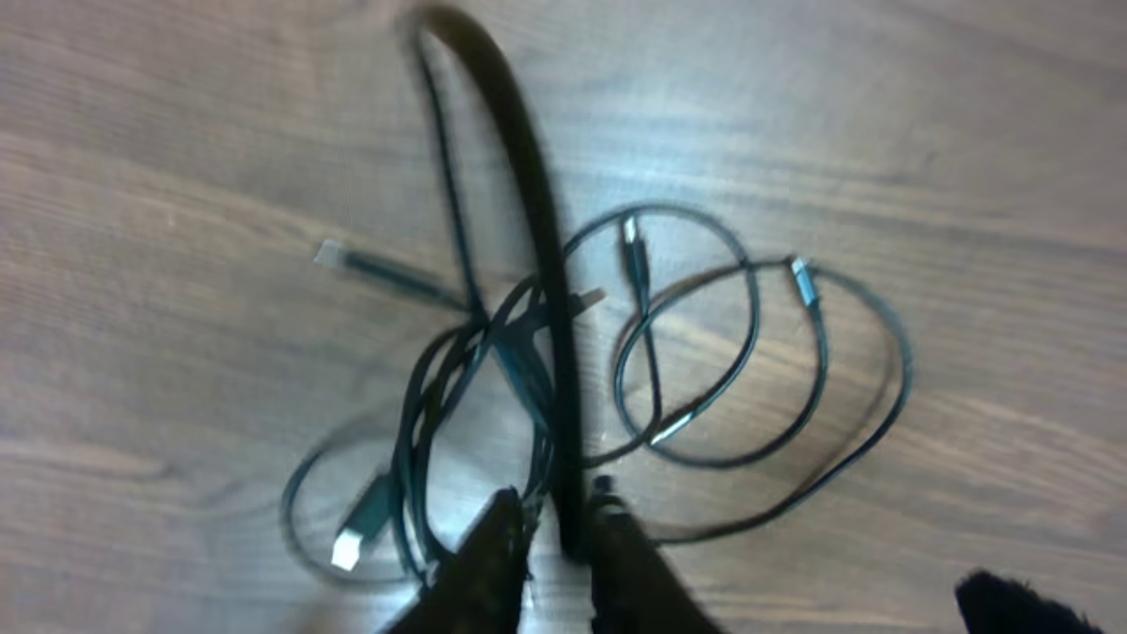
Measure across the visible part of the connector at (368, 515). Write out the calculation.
Actual size: about 6.5 cm
Edge pixels: (335, 566), (391, 482)
Size in pixels = sqrt((391 - 335)^2 + (566 - 482)^2) = 101 px
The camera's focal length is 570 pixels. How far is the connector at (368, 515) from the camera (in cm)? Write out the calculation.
Distance from the camera = focal length * actual size / size in pixels = 570 * 6.5 / 101 = 36.7 cm
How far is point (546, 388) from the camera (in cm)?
34.6
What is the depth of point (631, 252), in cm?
33.7
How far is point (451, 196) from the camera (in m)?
0.32
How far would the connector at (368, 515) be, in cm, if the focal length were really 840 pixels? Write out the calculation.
Distance from the camera = focal length * actual size / size in pixels = 840 * 6.5 / 101 = 54.1 cm
